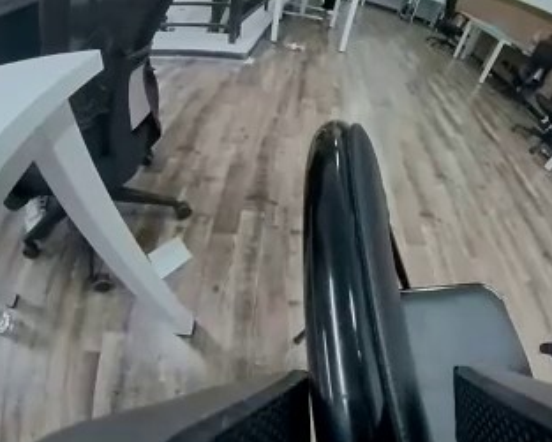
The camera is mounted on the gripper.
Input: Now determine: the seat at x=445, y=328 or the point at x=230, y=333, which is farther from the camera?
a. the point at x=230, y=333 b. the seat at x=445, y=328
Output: a. the point at x=230, y=333
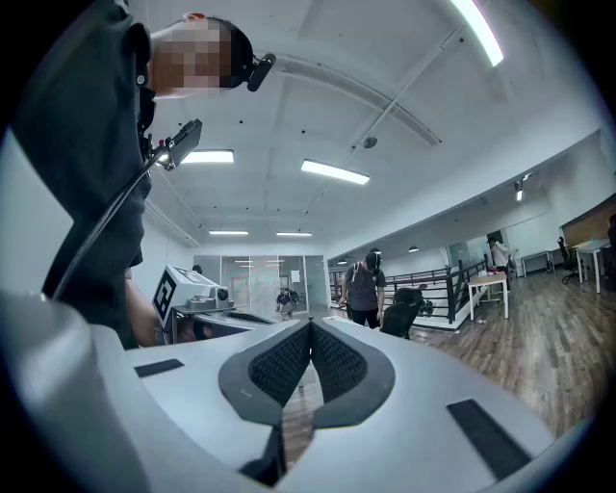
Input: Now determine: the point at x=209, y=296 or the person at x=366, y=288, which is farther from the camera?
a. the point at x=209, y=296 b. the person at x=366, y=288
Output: b. the person at x=366, y=288
